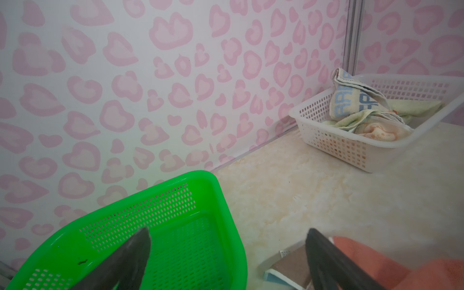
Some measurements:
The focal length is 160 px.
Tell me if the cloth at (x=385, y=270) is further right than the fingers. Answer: Yes.
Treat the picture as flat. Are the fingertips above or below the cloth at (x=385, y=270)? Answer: Above.
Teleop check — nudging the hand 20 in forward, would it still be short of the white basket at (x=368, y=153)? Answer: No.
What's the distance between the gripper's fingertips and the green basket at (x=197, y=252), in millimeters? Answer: 274 mm.
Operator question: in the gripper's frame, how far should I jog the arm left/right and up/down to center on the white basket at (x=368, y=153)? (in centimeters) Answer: Right: 29.4 cm; down: 7.6 cm.
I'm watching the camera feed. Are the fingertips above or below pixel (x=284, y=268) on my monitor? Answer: Above.
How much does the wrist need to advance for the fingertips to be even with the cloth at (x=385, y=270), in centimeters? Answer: 5.7 cm.
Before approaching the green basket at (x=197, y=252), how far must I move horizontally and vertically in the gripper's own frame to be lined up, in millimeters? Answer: Left: 55 mm; down: 232 mm.
